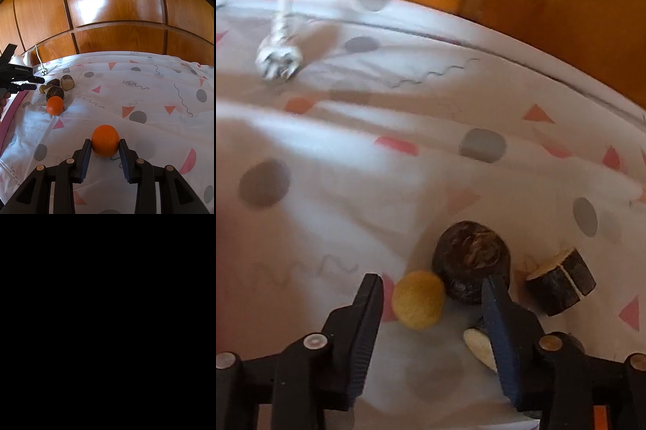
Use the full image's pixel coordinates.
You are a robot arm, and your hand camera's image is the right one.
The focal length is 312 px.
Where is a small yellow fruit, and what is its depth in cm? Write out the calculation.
Position in the image: (419, 299)
Edges: (392, 293), (443, 305)
Span in pixels = sqrt((443 - 392)**2 + (305 - 293)**2) = 52 px
Actual span ~ 2.4 cm
Distance from the camera = focal length * actual span / span in pixels = 312 * 2.4 / 52 = 14.4 cm
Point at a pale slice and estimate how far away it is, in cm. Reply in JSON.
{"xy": [480, 347], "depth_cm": 14.0}
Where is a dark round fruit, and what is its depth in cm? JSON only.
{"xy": [471, 259], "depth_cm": 14.8}
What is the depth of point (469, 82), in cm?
24.1
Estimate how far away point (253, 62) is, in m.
0.193
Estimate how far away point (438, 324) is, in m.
0.148
